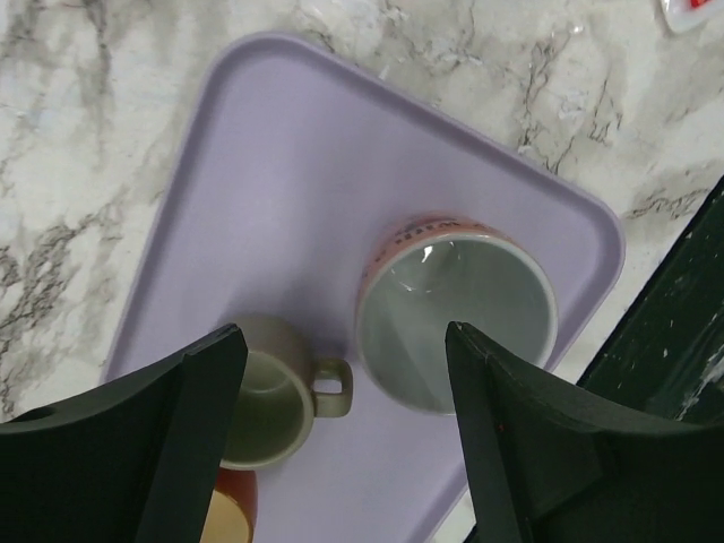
Pixel (x=146, y=429) is at a depth of 3.3 in.
Between pixel (x=78, y=437) and pixel (x=13, y=372), the one that lies farther from the camera is pixel (x=13, y=372).
The segment joining pixel (x=300, y=474) and pixel (x=78, y=437) has a length of 9.3 in.
Comparing how far pixel (x=183, y=510) and pixel (x=300, y=474) are from the camera, the farther is pixel (x=300, y=474).
From the viewpoint of this photo, pixel (x=503, y=526) is 3.7 in away.
The estimated depth of pixel (x=410, y=270) from the camera is 8.9 in.
